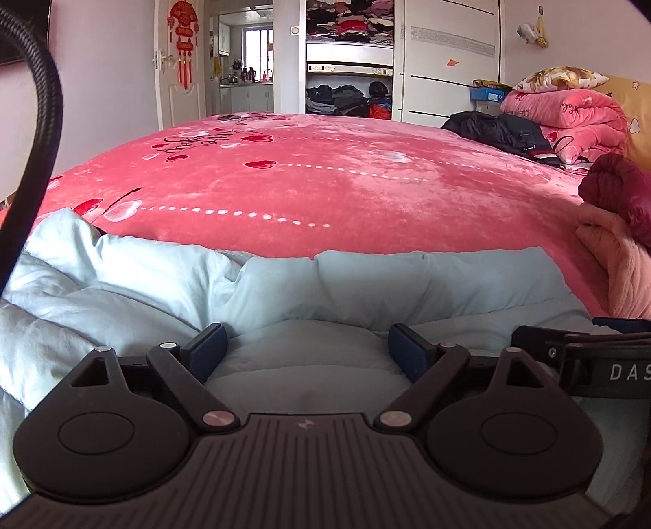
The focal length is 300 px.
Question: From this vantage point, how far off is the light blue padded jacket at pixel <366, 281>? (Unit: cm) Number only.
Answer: 14.7

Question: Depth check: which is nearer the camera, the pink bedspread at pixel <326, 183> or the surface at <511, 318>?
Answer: surface at <511, 318>

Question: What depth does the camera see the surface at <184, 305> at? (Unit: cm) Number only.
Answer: 14.3

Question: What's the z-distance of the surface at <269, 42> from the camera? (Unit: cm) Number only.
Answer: 495.5

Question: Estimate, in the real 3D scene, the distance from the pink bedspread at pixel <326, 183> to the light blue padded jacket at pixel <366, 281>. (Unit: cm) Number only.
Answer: 27.1

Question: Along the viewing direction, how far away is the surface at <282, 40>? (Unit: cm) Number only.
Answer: 212.4

